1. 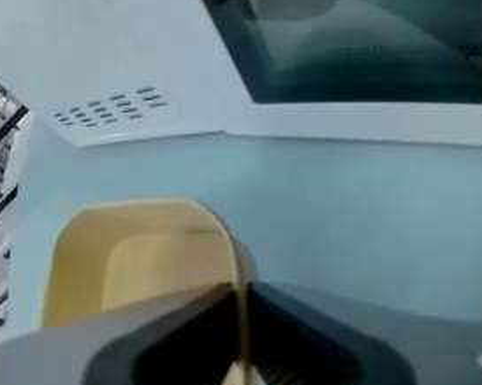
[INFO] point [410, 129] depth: 190 millimeters
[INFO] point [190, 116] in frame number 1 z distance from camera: 261 millimeters
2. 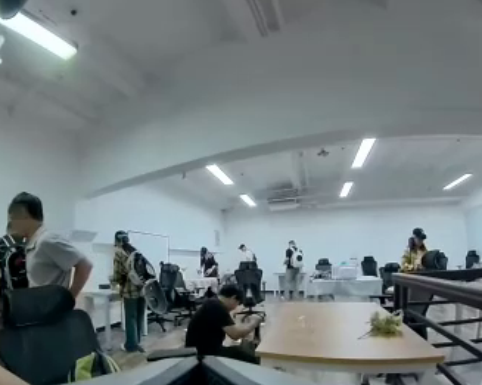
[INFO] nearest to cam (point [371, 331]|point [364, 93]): Point [371, 331]
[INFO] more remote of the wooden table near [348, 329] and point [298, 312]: Point [298, 312]
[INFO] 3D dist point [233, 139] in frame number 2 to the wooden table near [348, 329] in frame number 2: 1917 millimeters
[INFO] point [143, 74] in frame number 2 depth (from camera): 2801 millimeters
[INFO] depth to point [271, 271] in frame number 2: 5304 millimeters
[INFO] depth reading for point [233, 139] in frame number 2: 2324 millimeters
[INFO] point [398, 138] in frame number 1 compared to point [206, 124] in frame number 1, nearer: Point [398, 138] in frame number 1
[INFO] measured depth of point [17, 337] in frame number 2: 449 millimeters
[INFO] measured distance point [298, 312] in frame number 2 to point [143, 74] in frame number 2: 3288 millimeters
